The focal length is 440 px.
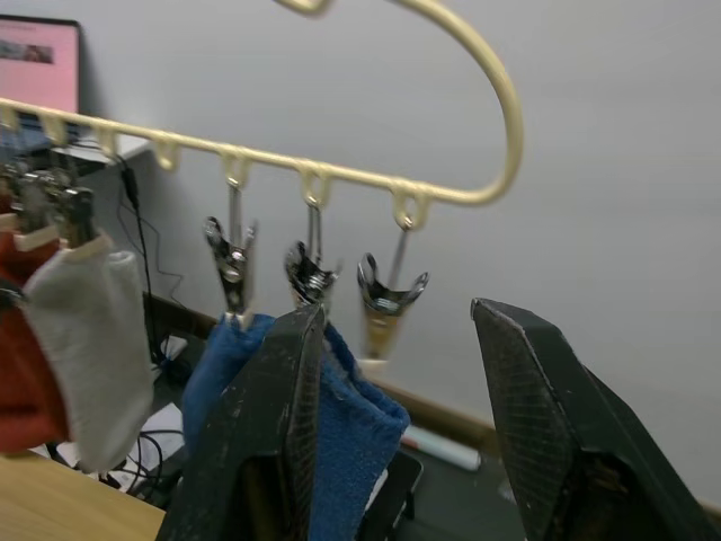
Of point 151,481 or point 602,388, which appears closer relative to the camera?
point 602,388

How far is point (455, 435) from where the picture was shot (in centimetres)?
105.8

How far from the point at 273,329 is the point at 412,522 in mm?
948

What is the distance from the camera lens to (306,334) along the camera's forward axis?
3.15 inches

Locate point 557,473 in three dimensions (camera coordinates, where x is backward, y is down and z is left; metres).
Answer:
(-0.064, 0.030, -0.029)

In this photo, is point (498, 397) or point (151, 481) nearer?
point (498, 397)

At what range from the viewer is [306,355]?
77mm

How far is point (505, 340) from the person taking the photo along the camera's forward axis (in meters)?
0.09

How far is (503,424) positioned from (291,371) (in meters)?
0.04

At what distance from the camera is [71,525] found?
294 mm

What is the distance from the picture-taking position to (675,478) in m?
0.06

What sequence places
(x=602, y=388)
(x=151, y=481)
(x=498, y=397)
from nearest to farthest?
(x=602, y=388), (x=498, y=397), (x=151, y=481)

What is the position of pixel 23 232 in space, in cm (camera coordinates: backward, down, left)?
(-23.5, -1.9, 18.4)

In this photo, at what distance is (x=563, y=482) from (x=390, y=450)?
0.15 meters

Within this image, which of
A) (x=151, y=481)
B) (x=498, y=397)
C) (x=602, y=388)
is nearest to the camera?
(x=602, y=388)

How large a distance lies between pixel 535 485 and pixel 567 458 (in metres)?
0.01

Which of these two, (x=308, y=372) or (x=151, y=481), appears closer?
(x=308, y=372)

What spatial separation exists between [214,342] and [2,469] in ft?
0.79

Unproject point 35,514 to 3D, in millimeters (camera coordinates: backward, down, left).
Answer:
(-296, 168, 222)

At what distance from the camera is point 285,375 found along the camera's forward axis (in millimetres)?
71

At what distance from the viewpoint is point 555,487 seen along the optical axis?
6.4 centimetres

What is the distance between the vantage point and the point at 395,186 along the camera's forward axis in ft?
0.70

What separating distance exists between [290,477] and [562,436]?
0.129 feet
